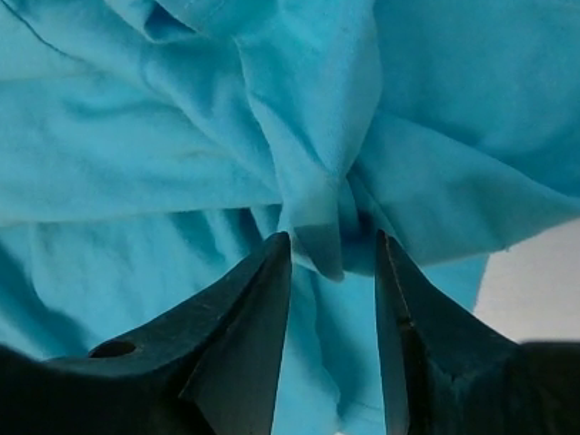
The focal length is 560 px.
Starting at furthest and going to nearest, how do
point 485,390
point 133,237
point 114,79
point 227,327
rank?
point 133,237 > point 114,79 > point 227,327 > point 485,390

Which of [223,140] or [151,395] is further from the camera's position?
[223,140]

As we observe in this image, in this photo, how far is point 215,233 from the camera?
0.22 m

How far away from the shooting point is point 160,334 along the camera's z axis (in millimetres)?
86

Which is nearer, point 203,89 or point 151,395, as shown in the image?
point 151,395

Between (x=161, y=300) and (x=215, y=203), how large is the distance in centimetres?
8.1

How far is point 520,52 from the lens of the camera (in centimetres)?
15.2

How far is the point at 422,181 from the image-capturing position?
0.16 m

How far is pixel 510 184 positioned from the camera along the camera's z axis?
155 mm

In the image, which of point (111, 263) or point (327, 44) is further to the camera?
point (111, 263)

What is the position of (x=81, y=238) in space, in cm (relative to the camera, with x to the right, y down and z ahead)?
(-9.0, 0.9, 25.6)

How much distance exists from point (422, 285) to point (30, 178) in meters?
0.17

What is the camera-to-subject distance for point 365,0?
13.8cm

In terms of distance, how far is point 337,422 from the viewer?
0.763 ft

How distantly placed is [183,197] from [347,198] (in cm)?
6.2

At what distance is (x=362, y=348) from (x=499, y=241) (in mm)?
84

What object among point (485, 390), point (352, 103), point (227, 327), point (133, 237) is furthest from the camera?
point (133, 237)

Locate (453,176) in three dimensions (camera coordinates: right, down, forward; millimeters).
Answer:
(48, -12, 158)

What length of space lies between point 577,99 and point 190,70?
0.364 ft

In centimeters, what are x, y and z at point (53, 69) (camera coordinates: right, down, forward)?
(-7.6, -4.8, 18.6)

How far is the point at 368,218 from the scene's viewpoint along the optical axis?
0.17 metres

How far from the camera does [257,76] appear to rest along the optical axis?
0.15 m

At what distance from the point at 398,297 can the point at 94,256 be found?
189 millimetres
